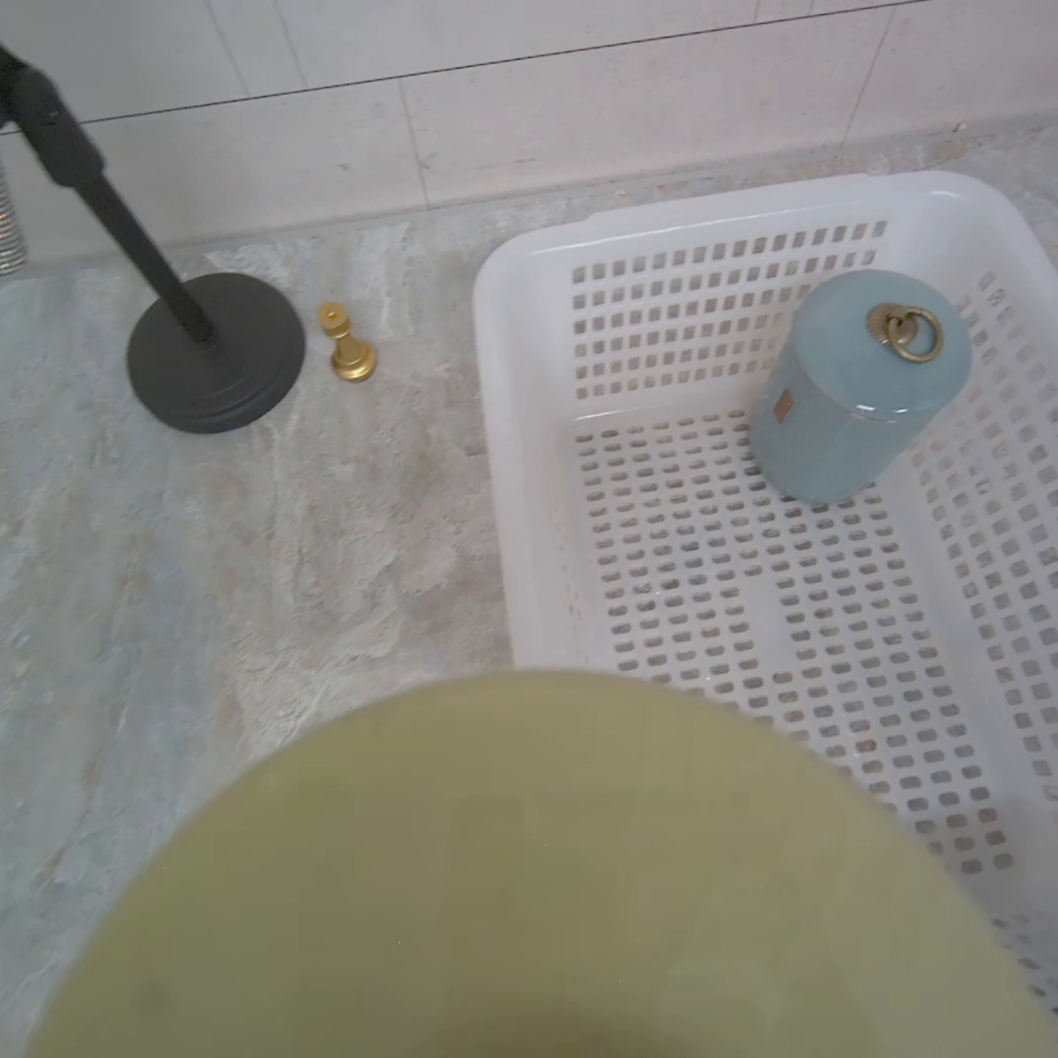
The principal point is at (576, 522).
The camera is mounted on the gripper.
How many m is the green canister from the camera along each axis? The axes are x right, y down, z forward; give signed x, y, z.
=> (0.141, -0.081, 0.264)
